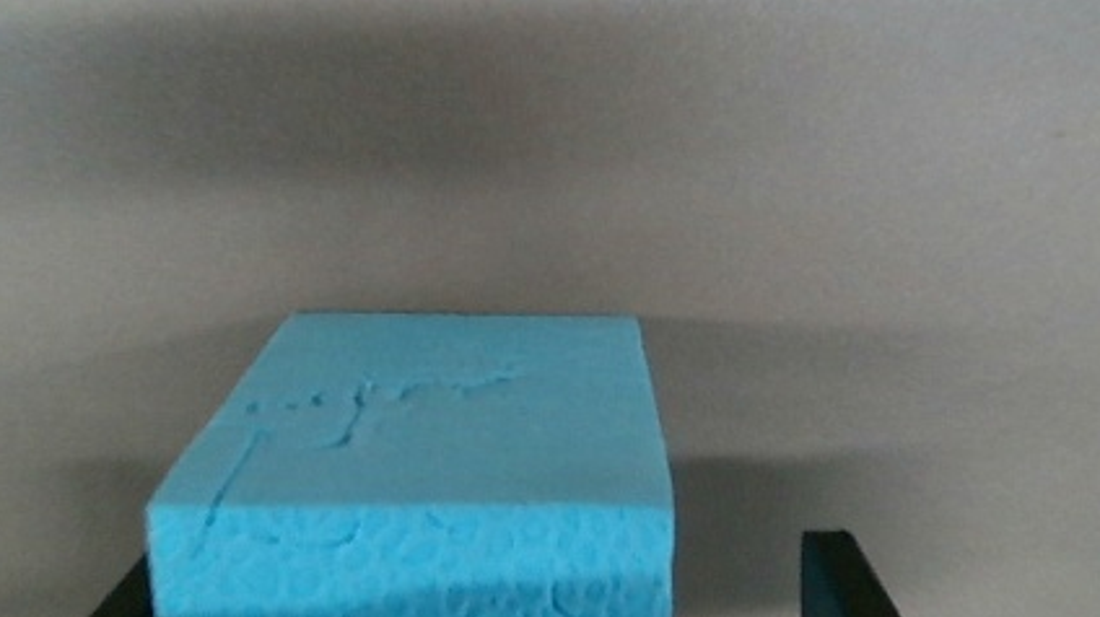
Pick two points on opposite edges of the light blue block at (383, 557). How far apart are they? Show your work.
Physical span ≈ 5.4 cm
Opposite edges: (151, 557), (670, 557)
Span in the image = 670 - 151 = 519 px
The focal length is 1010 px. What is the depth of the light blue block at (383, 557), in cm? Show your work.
Distance = focal length · physical span / span in the image = 1010 · 5.4 / 519 = 10.5 cm
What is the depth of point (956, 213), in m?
0.16
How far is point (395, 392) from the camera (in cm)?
13.3
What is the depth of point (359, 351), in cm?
14.8
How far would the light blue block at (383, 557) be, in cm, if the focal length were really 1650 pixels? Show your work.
Distance = focal length · physical span / span in the image = 1650 · 5.4 / 519 = 17.2 cm
